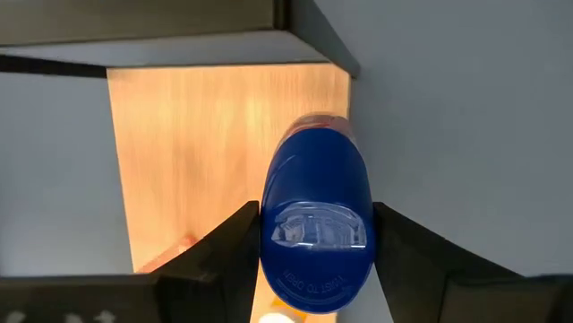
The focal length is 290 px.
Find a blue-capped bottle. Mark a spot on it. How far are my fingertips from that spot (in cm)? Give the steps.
Where the fingertips would meet: at (315, 215), depth ≈ 11.0 cm
Blue-capped bottle: at (317, 213), depth ≈ 8.7 cm
Forward = object depth − fingertip depth = 8.7 − 11.0 = -2.3 cm
Right of the fingertips ≈ -0.2 cm
Down from the fingertips ≈ -0.4 cm
Distance = √(forward² + right² + down²) = √((-2.3)² + (-0.2)² + (-0.4)²) = 2.3 cm
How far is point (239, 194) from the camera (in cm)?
22.5
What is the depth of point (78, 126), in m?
0.320
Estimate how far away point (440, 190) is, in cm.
21.9
